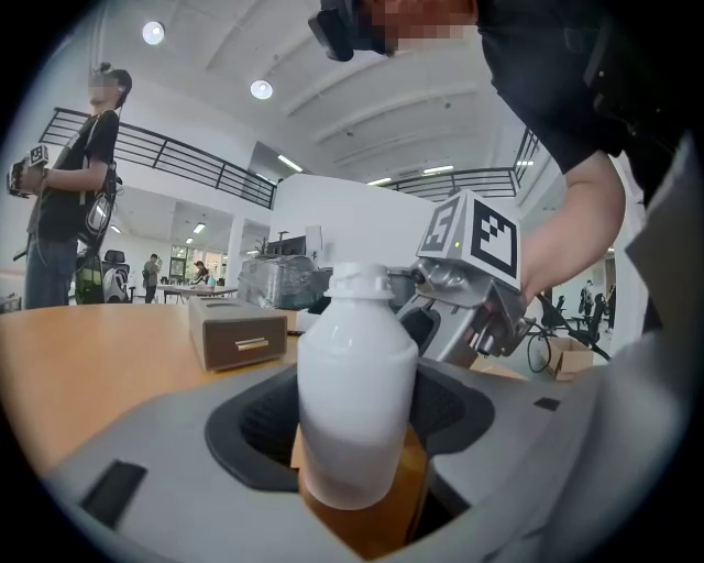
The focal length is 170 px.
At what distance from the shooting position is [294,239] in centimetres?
395.2

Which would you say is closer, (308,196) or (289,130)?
(308,196)

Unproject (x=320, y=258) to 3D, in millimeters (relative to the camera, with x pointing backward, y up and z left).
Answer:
(-4107, 493, 778)

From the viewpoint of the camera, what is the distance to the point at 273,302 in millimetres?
1484

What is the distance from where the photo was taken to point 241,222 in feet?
15.18

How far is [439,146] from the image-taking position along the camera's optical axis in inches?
244.21

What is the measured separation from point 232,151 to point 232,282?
4514 millimetres

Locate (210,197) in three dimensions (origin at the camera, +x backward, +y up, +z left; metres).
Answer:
(-3.667, 2.354, 4.077)

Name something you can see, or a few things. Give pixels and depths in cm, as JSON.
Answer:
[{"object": "spray bottle", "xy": [355, 385], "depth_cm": 8.9}]

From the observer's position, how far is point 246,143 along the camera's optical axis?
4.41 metres

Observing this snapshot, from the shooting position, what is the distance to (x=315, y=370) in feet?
0.31

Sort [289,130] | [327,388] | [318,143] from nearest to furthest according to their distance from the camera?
[327,388] → [289,130] → [318,143]

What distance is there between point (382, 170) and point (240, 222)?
7.91 m

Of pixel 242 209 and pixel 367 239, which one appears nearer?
pixel 367 239

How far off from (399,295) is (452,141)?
8.61 meters

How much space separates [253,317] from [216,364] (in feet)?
0.39

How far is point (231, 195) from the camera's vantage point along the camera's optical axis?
4178 millimetres

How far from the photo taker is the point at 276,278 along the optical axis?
1518 mm
